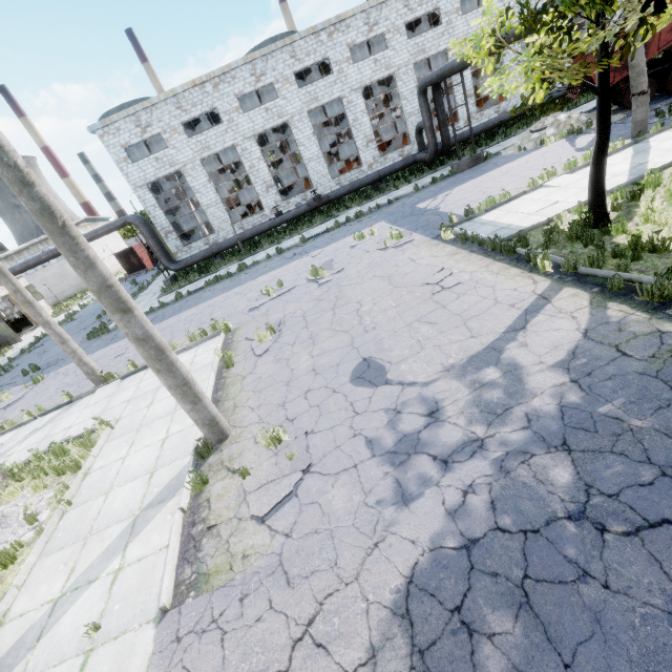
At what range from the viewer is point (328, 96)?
2564 centimetres

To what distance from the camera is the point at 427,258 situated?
1093 centimetres

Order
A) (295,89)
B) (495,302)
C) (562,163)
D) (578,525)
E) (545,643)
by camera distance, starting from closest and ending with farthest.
(545,643)
(578,525)
(495,302)
(562,163)
(295,89)

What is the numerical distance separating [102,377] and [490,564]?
541 inches

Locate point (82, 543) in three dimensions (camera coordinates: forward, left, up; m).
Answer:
(6.02, 4.54, -3.72)

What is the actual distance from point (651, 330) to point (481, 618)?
4.91m

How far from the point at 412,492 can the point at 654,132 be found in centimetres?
1670

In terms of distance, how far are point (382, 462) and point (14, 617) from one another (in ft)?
20.4

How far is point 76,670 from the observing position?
4.19 meters

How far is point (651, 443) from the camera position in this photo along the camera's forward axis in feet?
12.7

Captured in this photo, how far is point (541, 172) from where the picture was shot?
12.9 meters

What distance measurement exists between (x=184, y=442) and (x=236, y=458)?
1.98 metres

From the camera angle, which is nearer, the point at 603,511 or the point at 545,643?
the point at 545,643

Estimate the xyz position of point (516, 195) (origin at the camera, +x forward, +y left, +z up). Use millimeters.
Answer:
(12500, -6699, 5215)

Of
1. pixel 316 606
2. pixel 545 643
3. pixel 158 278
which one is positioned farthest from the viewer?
pixel 158 278

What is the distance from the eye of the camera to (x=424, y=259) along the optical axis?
1095 centimetres

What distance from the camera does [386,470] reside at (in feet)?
16.1

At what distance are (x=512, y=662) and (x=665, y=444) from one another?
2.87m

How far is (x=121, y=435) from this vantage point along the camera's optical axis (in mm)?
8820

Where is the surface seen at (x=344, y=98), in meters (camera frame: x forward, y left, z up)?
(25.92, -0.69, 18.35)

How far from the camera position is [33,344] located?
84.5 feet

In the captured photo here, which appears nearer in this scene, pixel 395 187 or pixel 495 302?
pixel 495 302

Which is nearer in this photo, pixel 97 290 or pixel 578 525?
pixel 578 525
